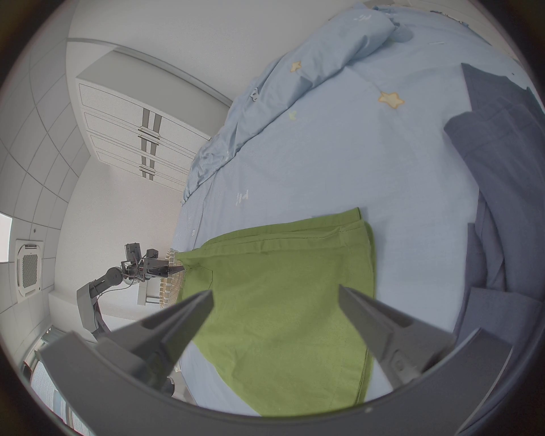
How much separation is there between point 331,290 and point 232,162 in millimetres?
494

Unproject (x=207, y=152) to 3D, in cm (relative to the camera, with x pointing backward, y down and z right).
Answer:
(-64.3, -32.0, -31.3)

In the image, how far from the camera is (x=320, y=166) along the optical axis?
195mm

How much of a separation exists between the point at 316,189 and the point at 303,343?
7.27 inches

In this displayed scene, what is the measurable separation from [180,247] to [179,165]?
48.98 inches

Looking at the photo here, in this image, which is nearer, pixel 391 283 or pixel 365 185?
pixel 391 283

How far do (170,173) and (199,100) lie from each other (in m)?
1.04

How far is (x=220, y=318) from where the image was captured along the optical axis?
8.55 inches

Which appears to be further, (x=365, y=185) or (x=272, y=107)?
(x=272, y=107)

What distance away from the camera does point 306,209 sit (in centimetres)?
19.3

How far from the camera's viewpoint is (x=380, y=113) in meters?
0.14

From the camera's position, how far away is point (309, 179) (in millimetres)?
204

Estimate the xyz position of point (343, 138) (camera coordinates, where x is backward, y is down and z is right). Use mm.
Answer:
(-178, -111, 99)

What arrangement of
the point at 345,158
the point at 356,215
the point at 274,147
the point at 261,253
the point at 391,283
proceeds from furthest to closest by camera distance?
the point at 274,147
the point at 261,253
the point at 345,158
the point at 356,215
the point at 391,283

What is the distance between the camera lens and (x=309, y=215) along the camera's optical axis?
0.19m

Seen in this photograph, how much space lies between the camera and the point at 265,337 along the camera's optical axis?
0.510 feet

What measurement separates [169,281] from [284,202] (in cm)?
51.7

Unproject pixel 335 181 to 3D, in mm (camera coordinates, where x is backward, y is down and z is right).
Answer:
(-171, -45, 79)

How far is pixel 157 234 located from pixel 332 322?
2.95m

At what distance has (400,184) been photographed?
0.368ft

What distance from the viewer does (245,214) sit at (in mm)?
307

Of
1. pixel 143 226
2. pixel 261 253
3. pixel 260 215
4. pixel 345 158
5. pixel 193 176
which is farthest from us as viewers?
pixel 143 226

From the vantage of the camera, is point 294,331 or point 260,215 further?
point 260,215
